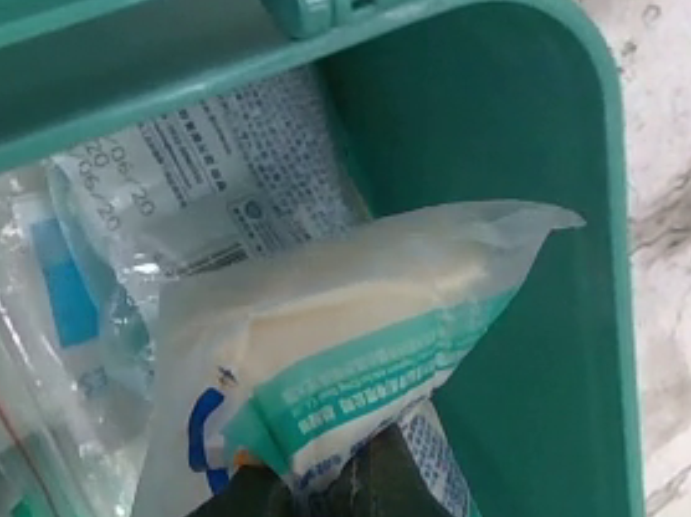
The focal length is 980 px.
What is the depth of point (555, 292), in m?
0.170
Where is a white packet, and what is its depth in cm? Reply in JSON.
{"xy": [299, 351], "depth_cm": 12.3}
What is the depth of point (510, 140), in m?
0.160
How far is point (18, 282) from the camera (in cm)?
16.8
